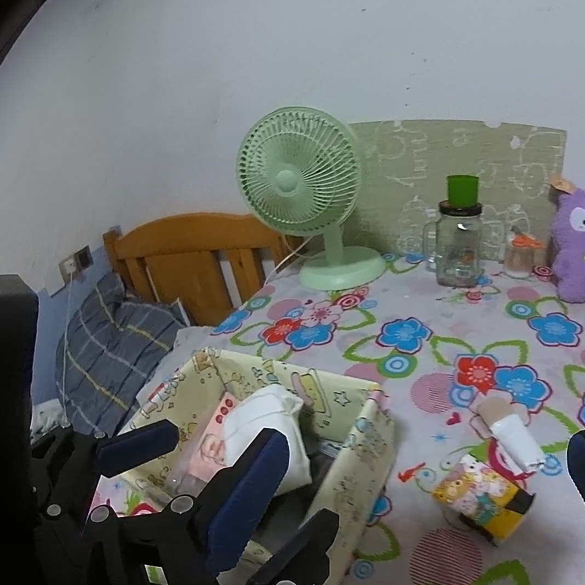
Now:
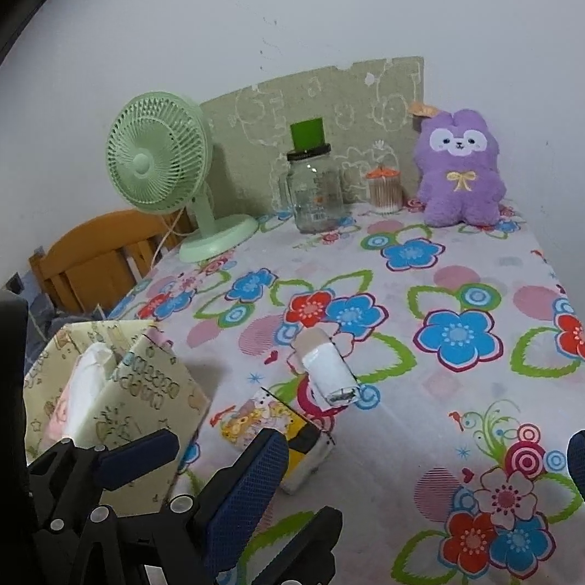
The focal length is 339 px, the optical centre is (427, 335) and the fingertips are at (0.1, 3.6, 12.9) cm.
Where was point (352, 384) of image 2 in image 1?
[542, 455]
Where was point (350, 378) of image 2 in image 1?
[539, 448]
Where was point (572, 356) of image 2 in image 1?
out of view
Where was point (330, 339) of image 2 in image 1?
[512, 409]
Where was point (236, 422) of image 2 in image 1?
[451, 484]
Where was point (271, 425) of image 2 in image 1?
[485, 488]
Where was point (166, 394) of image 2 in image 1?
[379, 455]
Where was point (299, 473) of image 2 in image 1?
[513, 529]
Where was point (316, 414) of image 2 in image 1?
[509, 477]
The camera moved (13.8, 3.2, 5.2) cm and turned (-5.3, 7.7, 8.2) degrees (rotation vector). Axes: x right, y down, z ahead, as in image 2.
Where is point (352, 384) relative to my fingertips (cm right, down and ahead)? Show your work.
Same point in image 1: (542, 455)
Lens distortion: too large to triangulate
Depth by eye ≈ 25.5 cm
Right of the camera = (x - centre x) × depth / focal length = (352 - 427) × 25.5 / 339 = -5.6 cm
Down from the camera = (y - centre y) × depth / focal length = (384 - 335) × 25.5 / 339 = 3.7 cm
Offset = (right, down, depth) - fingertips = (-5.6, 3.7, 25.5) - (0.1, 3.6, 12.9) = (-5.7, 0.1, 12.6) cm
Would closing now pinch that exact spot? no
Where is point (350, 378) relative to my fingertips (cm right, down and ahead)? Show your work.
Same point in image 1: (539, 448)
Lens distortion: too large to triangulate
Depth by eye ≈ 25.9 cm
Right of the camera = (x - centre x) × depth / focal length = (350 - 427) × 25.9 / 339 = -5.9 cm
Down from the camera = (y - centre y) × depth / focal length = (378 - 335) × 25.9 / 339 = 3.3 cm
Offset = (right, down, depth) - fingertips = (-5.9, 3.3, 25.9) - (0.1, 3.6, 12.9) = (-6.0, -0.3, 13.0) cm
Would closing now pinch that exact spot? no
